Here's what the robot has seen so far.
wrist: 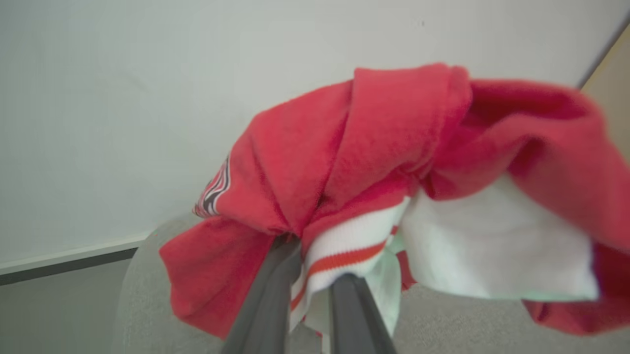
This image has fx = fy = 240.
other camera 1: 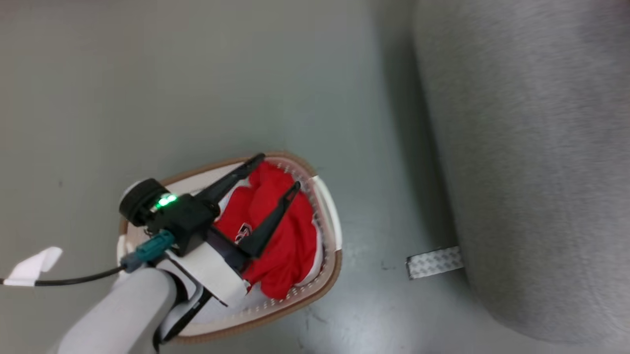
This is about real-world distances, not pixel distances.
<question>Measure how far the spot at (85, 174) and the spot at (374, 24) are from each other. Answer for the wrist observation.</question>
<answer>about 56.6 centimeters</answer>
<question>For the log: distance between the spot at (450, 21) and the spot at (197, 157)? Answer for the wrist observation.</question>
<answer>about 53.8 centimeters</answer>
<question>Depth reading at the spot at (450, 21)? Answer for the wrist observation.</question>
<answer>about 42.7 centimeters</answer>
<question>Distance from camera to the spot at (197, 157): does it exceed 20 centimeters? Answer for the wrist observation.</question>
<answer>yes</answer>
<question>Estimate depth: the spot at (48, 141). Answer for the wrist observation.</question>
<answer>about 36.2 centimeters</answer>
